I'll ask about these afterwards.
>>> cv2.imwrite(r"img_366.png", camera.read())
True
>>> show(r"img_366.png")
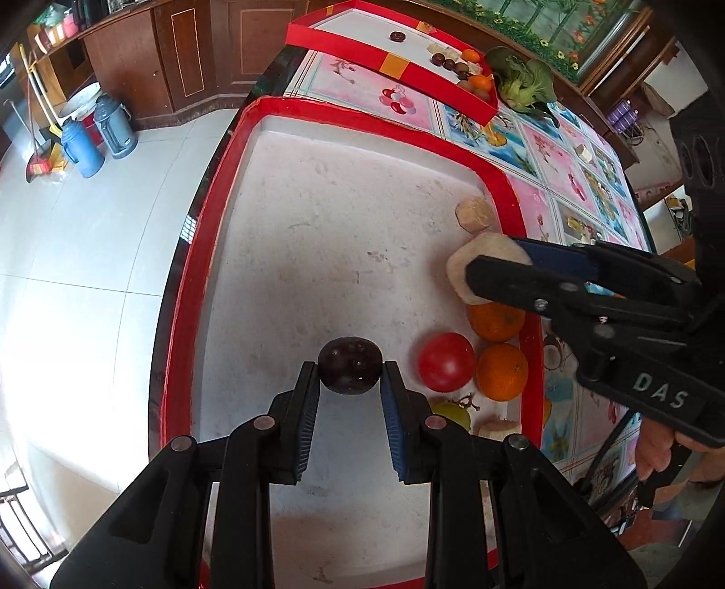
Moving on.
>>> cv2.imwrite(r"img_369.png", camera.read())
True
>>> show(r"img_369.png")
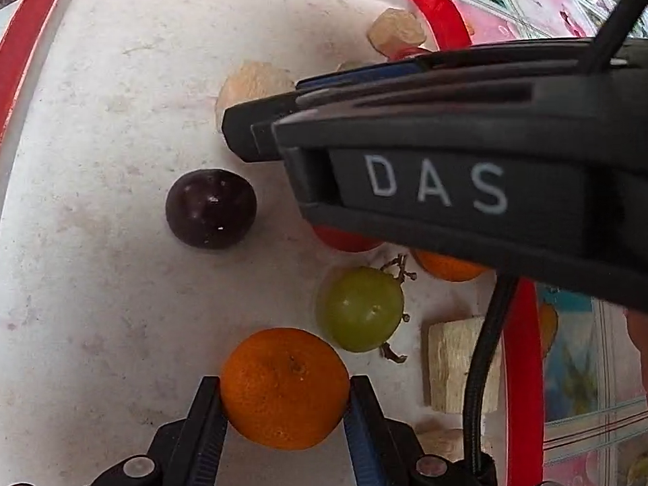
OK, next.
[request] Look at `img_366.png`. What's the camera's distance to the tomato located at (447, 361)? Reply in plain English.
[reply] I'd say 5.1 inches.
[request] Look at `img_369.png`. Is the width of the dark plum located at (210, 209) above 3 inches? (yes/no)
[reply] No
